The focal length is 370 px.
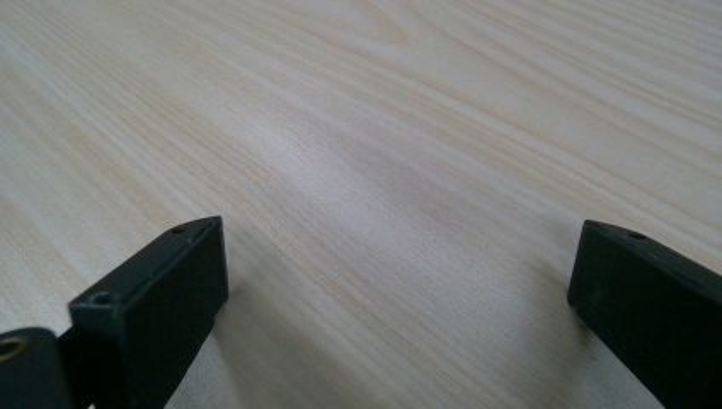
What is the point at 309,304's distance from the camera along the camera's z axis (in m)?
0.097

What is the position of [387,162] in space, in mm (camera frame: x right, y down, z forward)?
(9, -13, 117)

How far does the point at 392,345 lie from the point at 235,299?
4.3cm

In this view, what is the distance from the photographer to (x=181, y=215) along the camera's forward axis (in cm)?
10.9

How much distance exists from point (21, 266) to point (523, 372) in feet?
0.446

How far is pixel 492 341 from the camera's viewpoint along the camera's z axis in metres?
0.093

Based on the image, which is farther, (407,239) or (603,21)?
(603,21)

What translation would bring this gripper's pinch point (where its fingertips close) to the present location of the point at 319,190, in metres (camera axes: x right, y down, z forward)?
(-0.021, -0.011, 0.001)

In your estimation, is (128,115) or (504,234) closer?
(504,234)

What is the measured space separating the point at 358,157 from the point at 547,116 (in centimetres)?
6.7

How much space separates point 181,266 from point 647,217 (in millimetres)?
124

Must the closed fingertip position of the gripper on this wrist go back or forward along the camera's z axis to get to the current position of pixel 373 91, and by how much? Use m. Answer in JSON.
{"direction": "forward", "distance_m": 0.019}

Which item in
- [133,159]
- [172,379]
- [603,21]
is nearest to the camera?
[172,379]

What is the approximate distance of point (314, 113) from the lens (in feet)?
0.417

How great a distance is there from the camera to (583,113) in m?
0.127

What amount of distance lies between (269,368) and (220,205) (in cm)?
4.9

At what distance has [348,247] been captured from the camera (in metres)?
0.104

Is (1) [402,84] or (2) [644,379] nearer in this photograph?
(2) [644,379]

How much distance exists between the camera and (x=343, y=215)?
0.358 feet

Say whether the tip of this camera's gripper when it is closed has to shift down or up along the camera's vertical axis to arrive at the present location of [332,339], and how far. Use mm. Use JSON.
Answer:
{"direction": "down", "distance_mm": 28}

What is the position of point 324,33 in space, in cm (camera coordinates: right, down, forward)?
(-1.4, -6.8, 14.6)

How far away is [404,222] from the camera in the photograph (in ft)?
0.355

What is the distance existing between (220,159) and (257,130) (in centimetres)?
1.6

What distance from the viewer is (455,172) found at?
0.116m

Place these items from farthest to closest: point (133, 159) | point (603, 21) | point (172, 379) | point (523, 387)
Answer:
point (603, 21)
point (133, 159)
point (523, 387)
point (172, 379)

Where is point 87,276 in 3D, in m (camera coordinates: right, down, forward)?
(-0.075, 0.020, 0.100)

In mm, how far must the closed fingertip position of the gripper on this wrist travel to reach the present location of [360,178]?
17
